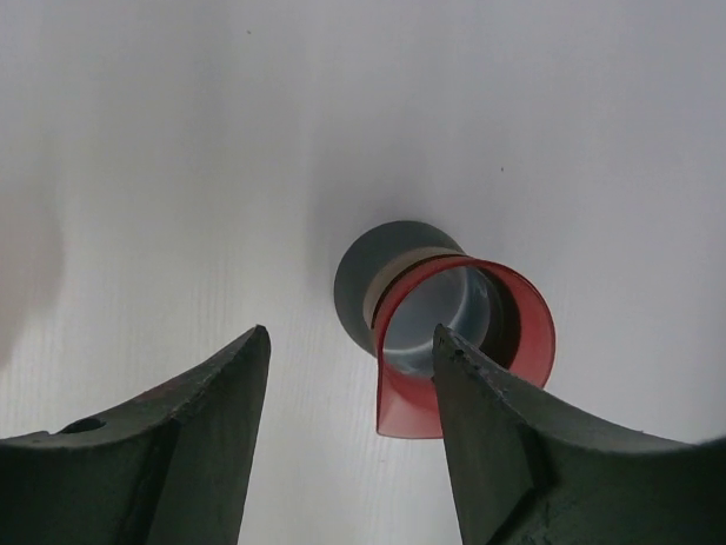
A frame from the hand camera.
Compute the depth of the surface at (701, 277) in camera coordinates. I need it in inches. 13.2 inches.
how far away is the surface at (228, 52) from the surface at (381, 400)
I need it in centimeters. 22.1 centimeters.
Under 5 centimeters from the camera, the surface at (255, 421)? Nope.
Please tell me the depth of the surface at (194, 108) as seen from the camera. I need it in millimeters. 277 millimeters.
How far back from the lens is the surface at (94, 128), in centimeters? 27.1 centimeters.
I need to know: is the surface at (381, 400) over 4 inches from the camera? Yep.
